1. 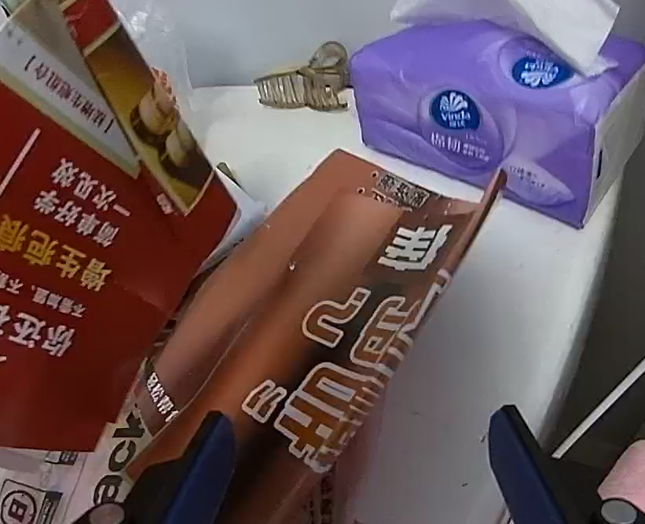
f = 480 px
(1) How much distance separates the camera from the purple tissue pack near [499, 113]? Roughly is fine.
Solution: about 19 cm
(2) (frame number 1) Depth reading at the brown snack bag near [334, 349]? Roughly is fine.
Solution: about 15 cm
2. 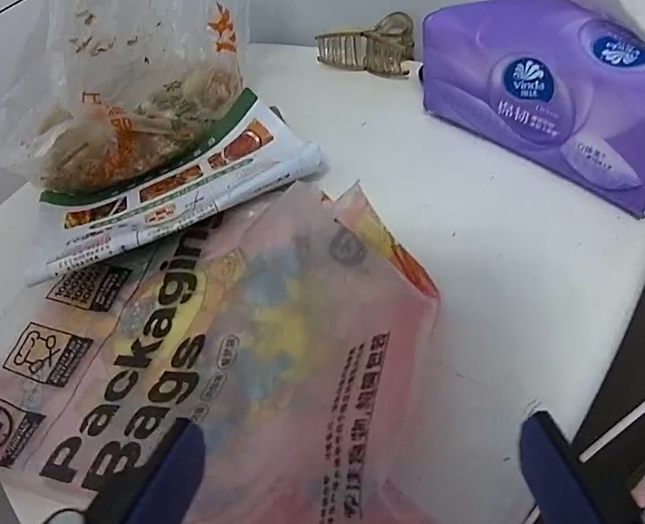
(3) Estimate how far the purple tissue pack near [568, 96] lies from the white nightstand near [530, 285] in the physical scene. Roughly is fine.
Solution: about 8 cm
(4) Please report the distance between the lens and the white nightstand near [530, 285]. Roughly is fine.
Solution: about 17 cm
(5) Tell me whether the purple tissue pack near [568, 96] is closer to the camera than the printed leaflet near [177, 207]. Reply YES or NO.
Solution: YES
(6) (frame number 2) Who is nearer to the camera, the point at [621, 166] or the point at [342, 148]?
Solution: the point at [621, 166]
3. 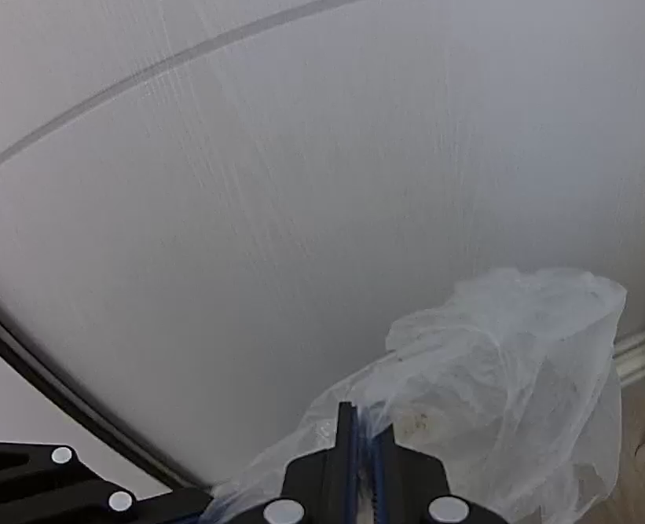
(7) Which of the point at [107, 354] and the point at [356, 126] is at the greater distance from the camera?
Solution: the point at [107, 354]
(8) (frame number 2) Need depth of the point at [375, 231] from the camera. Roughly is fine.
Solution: about 17 cm
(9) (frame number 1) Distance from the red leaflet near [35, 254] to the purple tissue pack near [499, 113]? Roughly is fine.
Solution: about 18 cm
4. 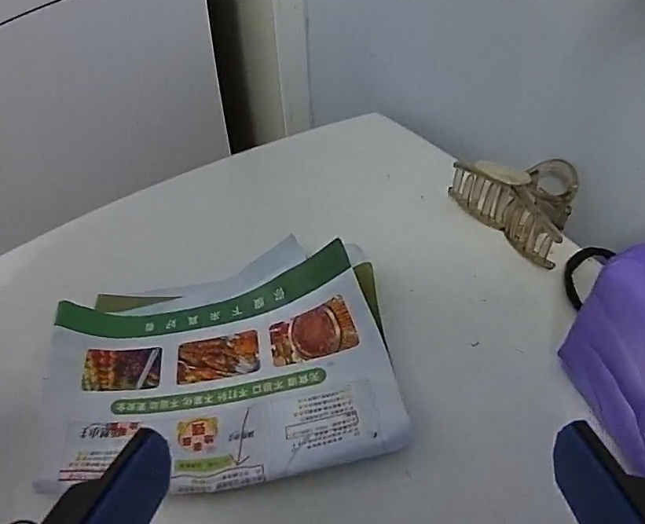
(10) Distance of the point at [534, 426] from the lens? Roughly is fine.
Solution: about 16 cm
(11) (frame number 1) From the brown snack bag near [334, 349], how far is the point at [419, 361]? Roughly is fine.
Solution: about 4 cm
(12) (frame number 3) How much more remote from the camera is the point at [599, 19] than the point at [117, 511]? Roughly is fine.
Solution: about 19 cm
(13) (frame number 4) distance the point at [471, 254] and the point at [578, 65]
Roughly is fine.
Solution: about 12 cm
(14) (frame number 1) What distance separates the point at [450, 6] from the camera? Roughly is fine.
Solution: about 21 cm
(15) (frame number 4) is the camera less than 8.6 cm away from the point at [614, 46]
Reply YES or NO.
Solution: NO
